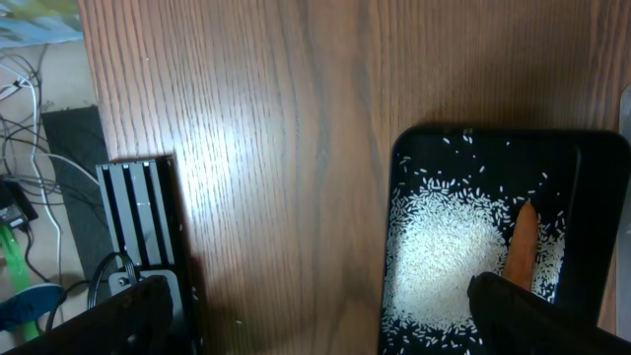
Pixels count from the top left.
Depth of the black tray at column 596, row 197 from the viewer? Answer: The distance from the camera to the black tray at column 596, row 197 comes out to 0.274 m.
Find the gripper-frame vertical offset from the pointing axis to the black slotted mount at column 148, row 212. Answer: The TCP, moving up or down in the gripper's own frame to center on the black slotted mount at column 148, row 212, needs to go 0.091 m down.
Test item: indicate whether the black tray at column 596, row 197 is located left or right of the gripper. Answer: To reach the black tray at column 596, row 197, the hand has to go right.
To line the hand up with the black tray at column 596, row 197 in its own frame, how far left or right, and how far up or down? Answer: The in-plane displacement from the gripper axis to the black tray at column 596, row 197 amounts to 0.242 m right and 0.063 m down.
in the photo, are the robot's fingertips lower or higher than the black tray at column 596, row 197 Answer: The robot's fingertips are lower in the photo.
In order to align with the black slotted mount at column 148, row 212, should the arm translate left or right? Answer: The lateral correction needed for the black slotted mount at column 148, row 212 is to the left.
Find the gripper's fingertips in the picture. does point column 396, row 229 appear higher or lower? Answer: In the picture, point column 396, row 229 appears higher than the gripper's fingertips.
